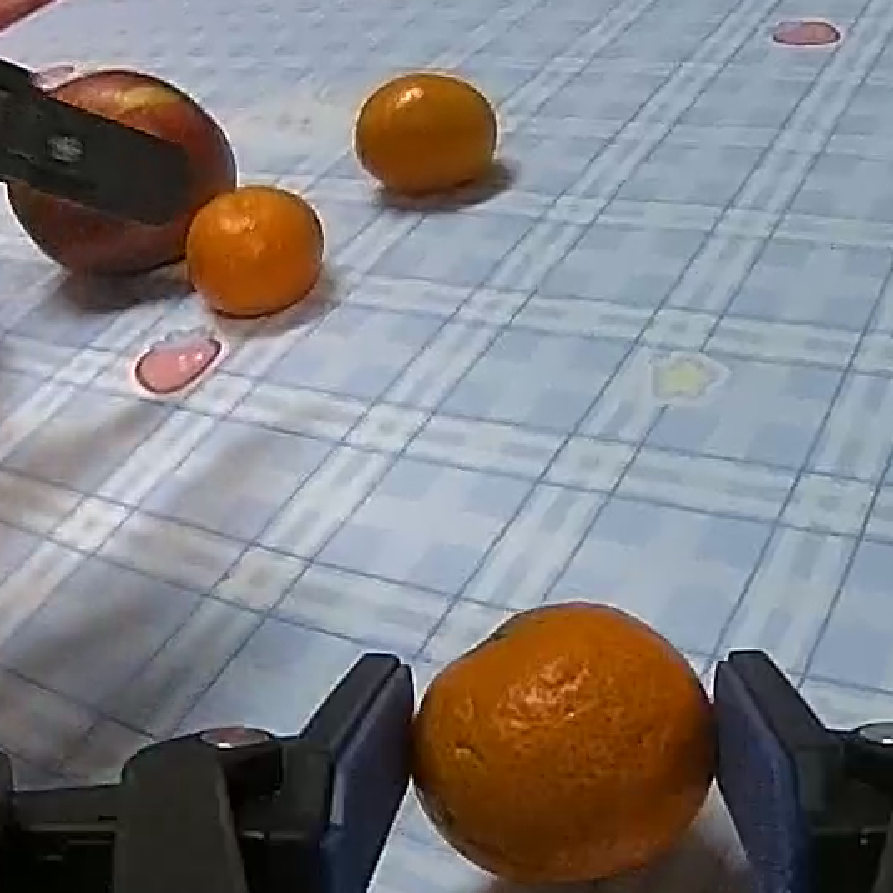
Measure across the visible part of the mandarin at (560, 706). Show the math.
Real span ≈ 3.1 cm
Opposite edges: (553, 604), (573, 884)
Apparent span = sqrt((573 - 553)^2 + (884 - 604)^2) = 281 px
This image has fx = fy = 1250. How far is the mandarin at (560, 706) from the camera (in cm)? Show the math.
Depth = focal length * real span / apparent span = 1250 * 3.1 / 281 = 13.8 cm
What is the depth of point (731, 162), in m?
0.355
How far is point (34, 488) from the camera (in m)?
0.280
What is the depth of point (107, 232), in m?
0.333
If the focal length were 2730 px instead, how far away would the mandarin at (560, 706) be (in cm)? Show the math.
Depth = focal length * real span / apparent span = 2730 * 3.1 / 281 = 30.1 cm
